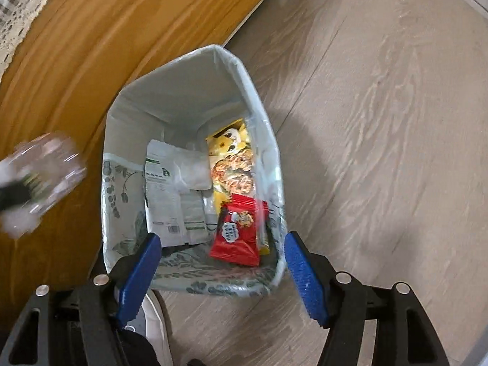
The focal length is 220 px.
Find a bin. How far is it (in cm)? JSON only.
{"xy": [200, 92], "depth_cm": 33.5}
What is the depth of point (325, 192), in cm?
35.7
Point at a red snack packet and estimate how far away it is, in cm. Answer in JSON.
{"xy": [235, 239], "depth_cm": 31.3}
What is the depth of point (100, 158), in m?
0.338
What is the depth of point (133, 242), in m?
0.278
